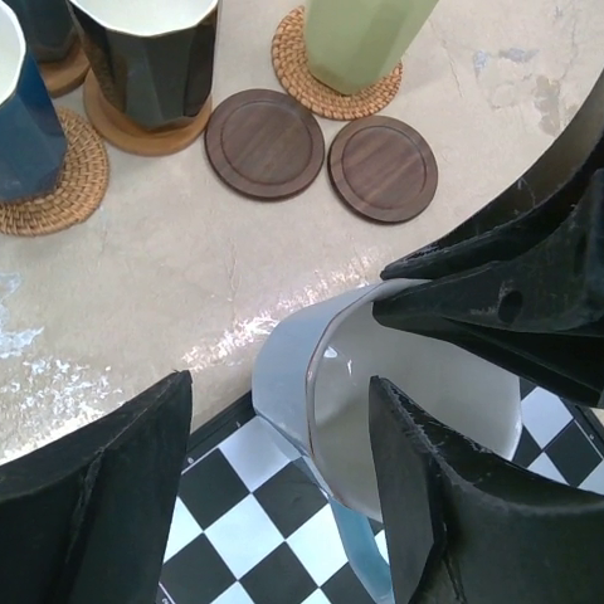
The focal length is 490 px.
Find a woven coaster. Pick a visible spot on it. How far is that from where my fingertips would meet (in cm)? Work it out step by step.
Where the fingertips would meet: at (279, 387), depth ≈ 14.8 cm
Woven coaster: at (78, 194), depth ≈ 33.0 cm
Ahead = object depth − fingertip depth = 33.0 − 14.8 = 18.2 cm
Right of the fingertips ≈ -14.6 cm
Down from the fingertips ≈ -10.0 cm
Straight-line distance = √(ahead² + right² + down²) = √(18.2² + (-14.6)² + (-10.0)²) = 25.4 cm
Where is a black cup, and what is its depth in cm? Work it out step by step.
Position in the image: (156, 76)
Edge pixels: (91, 64), (213, 67)
Apparent size = √((213 − 91)² + (67 − 64)²) = 122 px
Real size ≈ 7.0 cm
Depth = focal length × real size ÷ apparent size = 490 × 7.0 ÷ 122 = 28.1 cm
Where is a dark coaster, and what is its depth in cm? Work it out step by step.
Position in the image: (383, 169)
Edge pixels: (337, 134), (429, 203)
Apparent size = √((429 − 337)² + (203 − 134)²) = 115 px
Real size ≈ 8.9 cm
Depth = focal length × real size ÷ apparent size = 490 × 8.9 ÷ 115 = 37.9 cm
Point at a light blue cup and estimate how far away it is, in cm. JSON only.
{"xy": [318, 359], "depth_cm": 15.0}
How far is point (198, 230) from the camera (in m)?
0.348
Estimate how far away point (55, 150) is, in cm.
28.4
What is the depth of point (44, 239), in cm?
32.6
